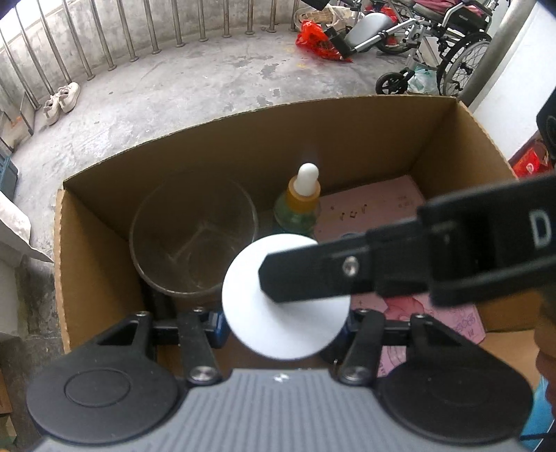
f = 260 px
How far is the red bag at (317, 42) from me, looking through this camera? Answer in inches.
43.8 inches
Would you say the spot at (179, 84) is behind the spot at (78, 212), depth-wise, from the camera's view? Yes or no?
Yes
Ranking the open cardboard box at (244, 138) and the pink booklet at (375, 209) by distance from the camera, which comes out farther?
The pink booklet
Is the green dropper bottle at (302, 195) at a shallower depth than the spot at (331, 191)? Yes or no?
Yes
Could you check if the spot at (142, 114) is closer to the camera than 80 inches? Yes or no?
Yes
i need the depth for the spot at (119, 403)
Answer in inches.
1.7 inches
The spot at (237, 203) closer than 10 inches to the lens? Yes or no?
Yes
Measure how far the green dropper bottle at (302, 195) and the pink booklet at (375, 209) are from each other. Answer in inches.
4.2 inches
